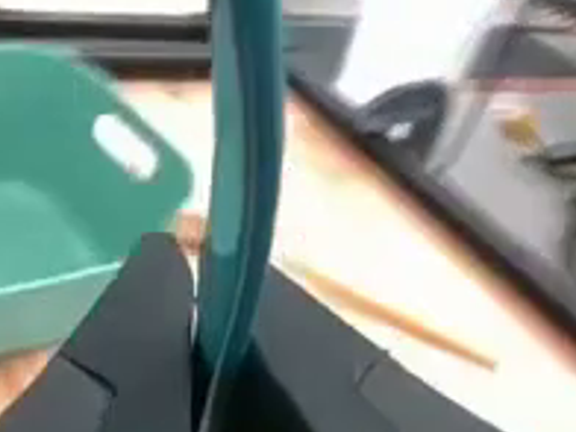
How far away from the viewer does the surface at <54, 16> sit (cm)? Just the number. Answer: 66.8
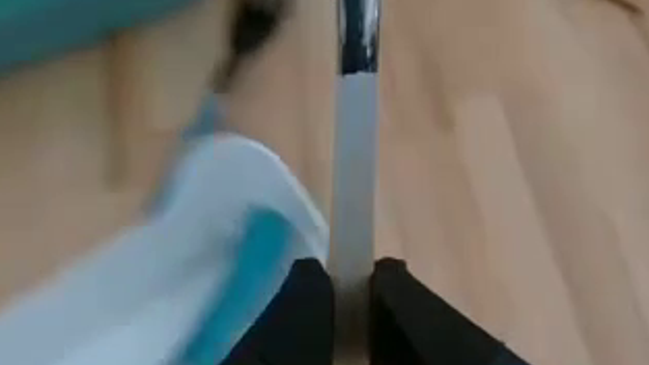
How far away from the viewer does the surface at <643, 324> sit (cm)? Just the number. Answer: 25.7
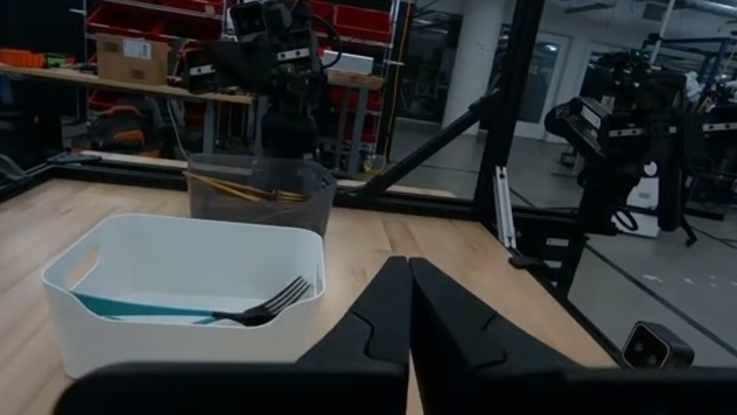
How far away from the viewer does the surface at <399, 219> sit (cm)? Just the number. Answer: 75.7
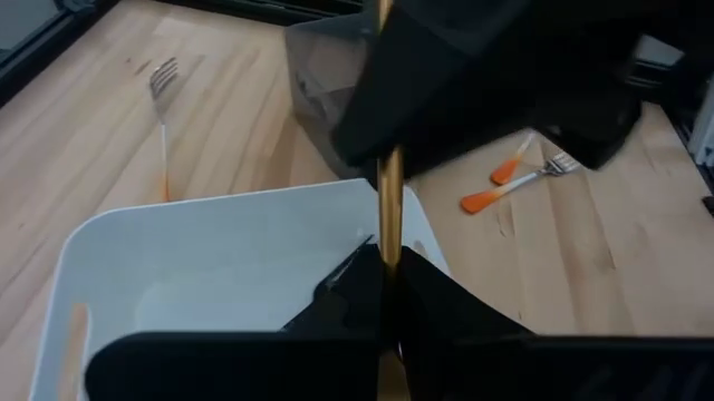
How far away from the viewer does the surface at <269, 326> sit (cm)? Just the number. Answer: 24.5
